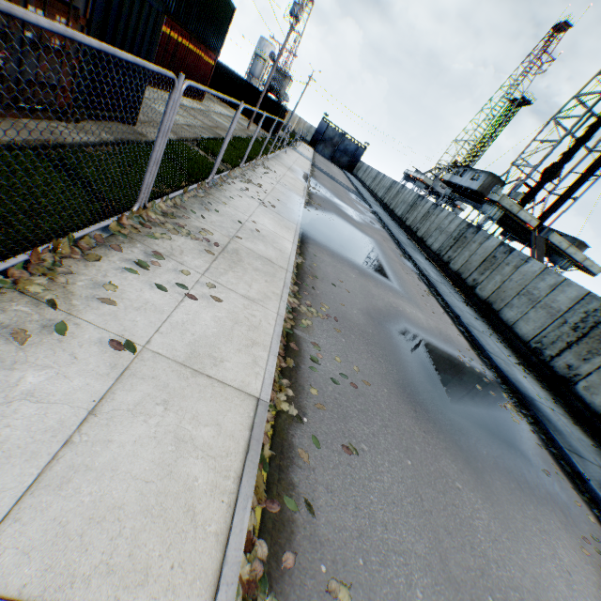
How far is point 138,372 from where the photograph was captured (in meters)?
2.85

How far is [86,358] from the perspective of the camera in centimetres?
269

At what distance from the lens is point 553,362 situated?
11188 millimetres

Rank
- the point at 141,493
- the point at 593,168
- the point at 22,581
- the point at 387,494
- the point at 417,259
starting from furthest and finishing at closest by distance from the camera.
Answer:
the point at 593,168, the point at 417,259, the point at 387,494, the point at 141,493, the point at 22,581

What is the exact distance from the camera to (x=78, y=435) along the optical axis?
2211 mm

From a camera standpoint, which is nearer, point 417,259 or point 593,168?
point 417,259

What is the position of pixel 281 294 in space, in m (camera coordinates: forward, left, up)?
(5.59, 0.36, 0.11)

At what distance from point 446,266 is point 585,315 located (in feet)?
31.1

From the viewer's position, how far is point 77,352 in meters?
2.69

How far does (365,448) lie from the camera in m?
3.96

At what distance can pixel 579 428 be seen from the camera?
916 cm

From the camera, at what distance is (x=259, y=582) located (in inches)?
89.5

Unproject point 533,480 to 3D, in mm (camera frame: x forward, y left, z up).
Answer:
(5668, -4402, -3392)

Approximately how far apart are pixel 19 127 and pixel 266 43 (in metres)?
82.1

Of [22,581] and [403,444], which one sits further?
[403,444]

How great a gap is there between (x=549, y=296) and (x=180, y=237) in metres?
14.5

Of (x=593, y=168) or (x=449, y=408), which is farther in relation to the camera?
(x=593, y=168)

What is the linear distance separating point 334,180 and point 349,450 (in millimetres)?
33812

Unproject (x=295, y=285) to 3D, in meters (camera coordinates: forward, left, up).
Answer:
(6.70, 0.12, 0.32)

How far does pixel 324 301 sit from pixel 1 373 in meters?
5.42

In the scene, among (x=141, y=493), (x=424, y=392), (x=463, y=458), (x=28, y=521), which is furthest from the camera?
(x=424, y=392)

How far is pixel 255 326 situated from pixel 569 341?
492 inches

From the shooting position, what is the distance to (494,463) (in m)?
5.38
